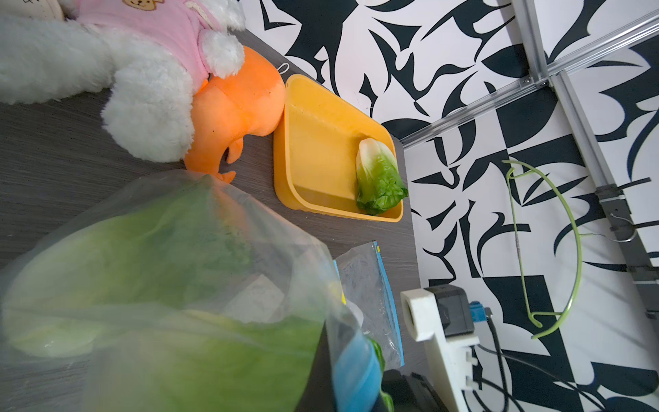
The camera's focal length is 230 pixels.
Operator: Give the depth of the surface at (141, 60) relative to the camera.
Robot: 0.24 m
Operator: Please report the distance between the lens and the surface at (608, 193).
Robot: 0.48 m
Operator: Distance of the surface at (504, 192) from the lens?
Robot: 0.65 m
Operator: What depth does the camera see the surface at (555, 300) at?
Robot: 0.53 m
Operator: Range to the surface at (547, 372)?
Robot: 0.52 m
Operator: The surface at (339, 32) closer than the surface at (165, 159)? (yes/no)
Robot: no
